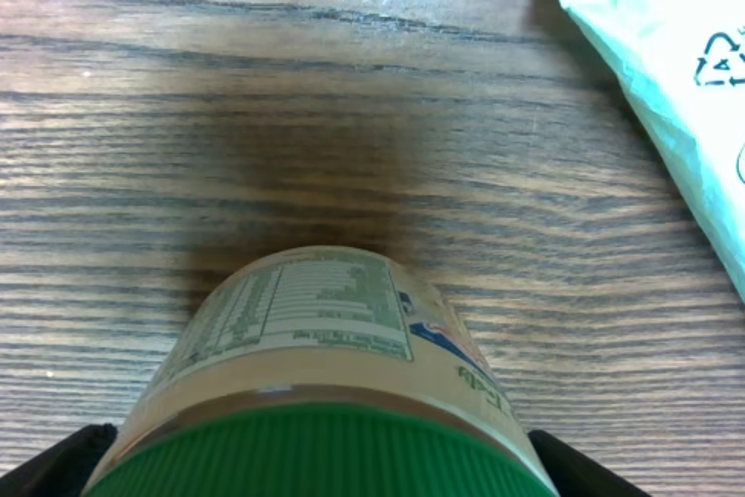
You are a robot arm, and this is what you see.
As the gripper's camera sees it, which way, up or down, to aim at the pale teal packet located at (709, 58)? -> up
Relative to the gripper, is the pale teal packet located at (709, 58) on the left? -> no
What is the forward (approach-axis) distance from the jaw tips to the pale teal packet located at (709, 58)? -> roughly 1.1cm
